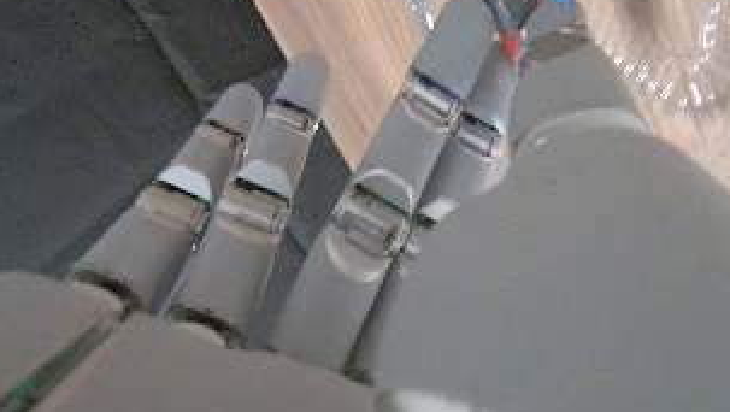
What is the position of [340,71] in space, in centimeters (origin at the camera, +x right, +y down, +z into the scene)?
(-2.1, -10.5, 45.6)

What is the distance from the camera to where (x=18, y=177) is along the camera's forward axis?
1.564 feet

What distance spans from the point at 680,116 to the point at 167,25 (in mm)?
451

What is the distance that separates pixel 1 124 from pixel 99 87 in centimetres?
8.7

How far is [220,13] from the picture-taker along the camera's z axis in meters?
0.532

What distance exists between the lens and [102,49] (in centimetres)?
49.6

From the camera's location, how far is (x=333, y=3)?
40.3cm

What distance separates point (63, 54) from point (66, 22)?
26 mm

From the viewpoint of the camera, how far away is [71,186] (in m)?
0.493

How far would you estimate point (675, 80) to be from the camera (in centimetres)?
21.3

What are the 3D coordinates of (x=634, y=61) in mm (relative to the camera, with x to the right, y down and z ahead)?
(110, -54, 224)

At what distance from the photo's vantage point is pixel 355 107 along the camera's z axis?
0.477 metres

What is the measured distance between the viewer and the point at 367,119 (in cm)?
47.2

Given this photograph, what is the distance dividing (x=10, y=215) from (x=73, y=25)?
0.555 feet
